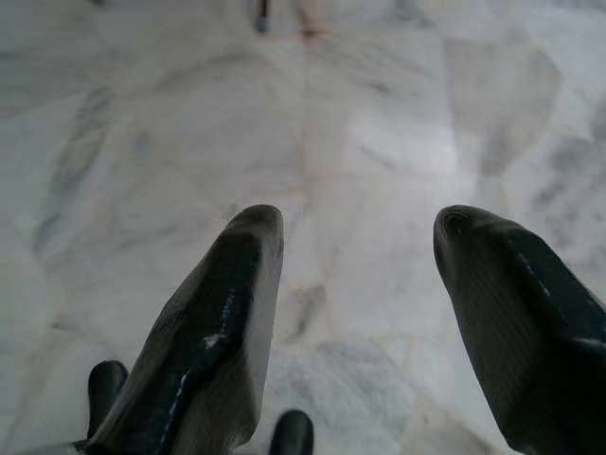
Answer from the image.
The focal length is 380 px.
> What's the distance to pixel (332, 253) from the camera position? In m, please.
Approximately 0.731 metres.
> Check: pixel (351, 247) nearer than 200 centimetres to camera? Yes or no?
yes
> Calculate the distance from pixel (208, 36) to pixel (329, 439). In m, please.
approx 0.867 metres
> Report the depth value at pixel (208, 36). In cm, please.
88.8 centimetres or so.
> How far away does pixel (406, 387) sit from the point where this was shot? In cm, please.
Roughly 65.4 centimetres from the viewpoint.
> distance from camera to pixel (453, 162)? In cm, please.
It's roughly 80.5 centimetres from the lens.
